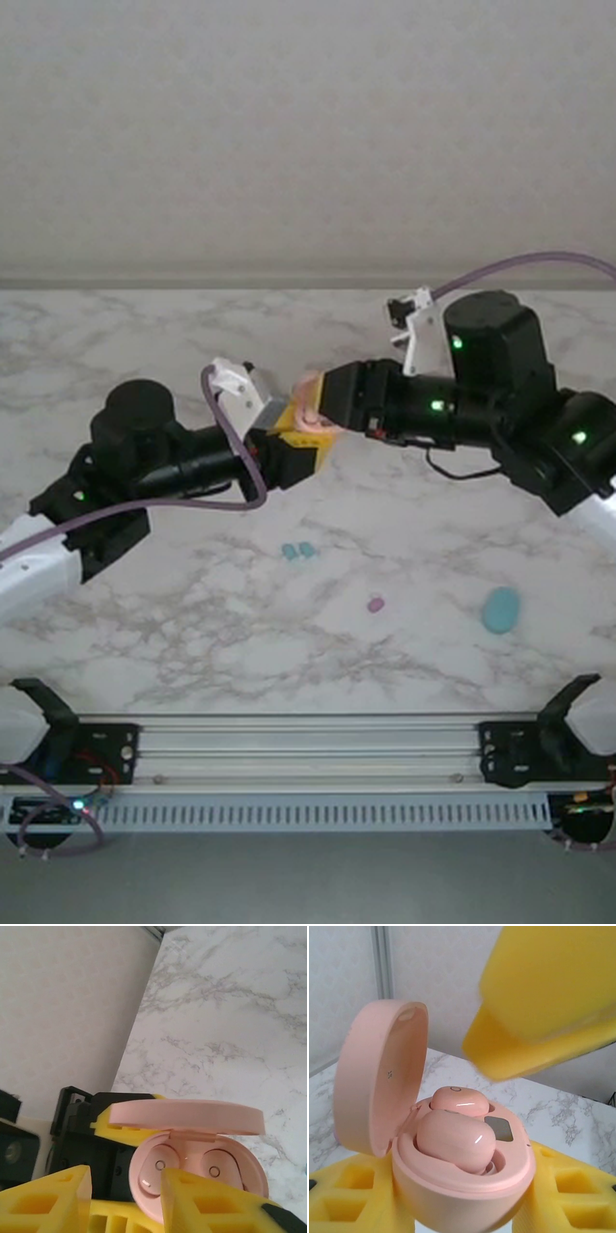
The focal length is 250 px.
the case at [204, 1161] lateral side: right
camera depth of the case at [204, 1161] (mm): 106
